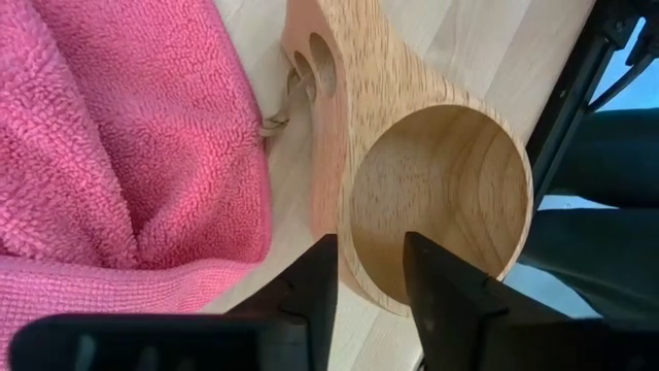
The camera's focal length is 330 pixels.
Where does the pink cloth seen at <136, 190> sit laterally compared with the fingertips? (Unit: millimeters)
87 to the left
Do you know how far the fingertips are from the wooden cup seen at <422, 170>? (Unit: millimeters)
64
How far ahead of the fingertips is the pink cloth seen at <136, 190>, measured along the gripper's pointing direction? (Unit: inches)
1.0
